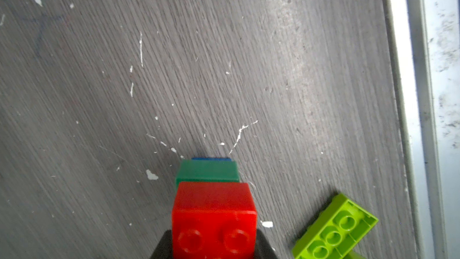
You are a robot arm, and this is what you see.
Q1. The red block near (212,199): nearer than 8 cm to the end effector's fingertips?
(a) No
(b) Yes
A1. b

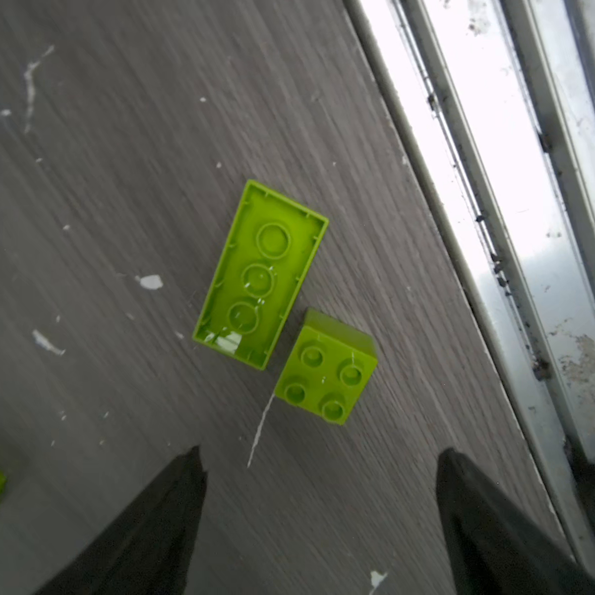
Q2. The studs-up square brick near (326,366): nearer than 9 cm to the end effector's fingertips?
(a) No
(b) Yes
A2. b

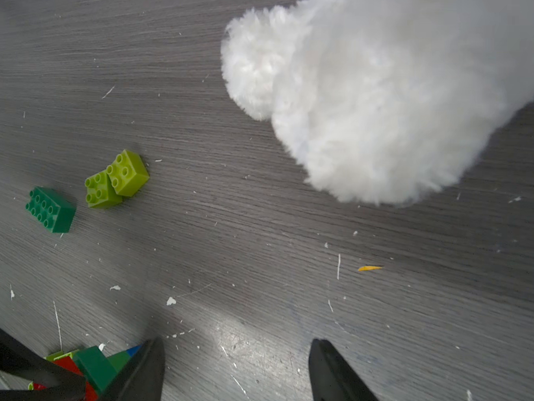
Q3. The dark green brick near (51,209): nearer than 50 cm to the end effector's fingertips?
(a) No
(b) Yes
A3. b

